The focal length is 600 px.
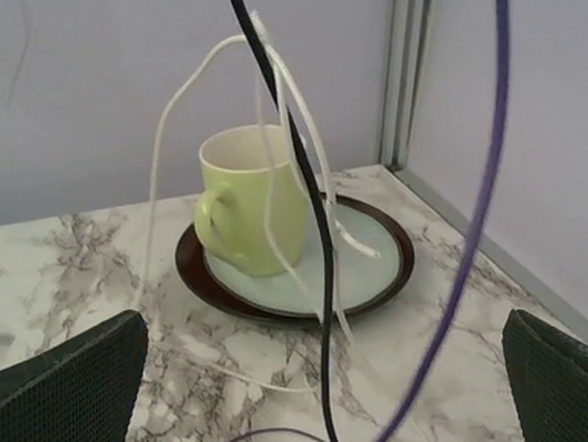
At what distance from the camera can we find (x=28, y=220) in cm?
65.2

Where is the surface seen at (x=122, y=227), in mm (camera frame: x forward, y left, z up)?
(597, 166, -7)

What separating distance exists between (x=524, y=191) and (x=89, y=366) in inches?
20.73

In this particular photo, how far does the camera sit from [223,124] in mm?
683

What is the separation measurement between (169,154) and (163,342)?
0.913ft

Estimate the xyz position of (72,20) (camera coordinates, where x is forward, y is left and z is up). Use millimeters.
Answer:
(583, 206, 186)

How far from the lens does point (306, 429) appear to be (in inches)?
15.02

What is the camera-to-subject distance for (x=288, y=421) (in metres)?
0.387

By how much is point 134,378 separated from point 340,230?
0.408 meters

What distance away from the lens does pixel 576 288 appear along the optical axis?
0.517 m

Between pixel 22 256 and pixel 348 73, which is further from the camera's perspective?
pixel 348 73

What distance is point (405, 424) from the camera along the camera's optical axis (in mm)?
384

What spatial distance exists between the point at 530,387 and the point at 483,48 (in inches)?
21.21

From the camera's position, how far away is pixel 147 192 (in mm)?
687

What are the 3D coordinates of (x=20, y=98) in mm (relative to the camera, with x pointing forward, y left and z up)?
(597, 261, 117)

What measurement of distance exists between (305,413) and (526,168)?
12.90 inches

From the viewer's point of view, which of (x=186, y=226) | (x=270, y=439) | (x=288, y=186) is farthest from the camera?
(x=186, y=226)

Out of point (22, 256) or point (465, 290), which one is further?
point (22, 256)

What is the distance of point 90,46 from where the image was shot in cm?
59.9

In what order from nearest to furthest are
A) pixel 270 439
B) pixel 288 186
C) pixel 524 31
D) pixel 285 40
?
pixel 270 439, pixel 288 186, pixel 524 31, pixel 285 40

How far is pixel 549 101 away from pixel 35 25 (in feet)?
1.545

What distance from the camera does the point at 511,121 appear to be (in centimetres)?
57.5

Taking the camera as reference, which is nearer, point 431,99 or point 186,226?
point 186,226
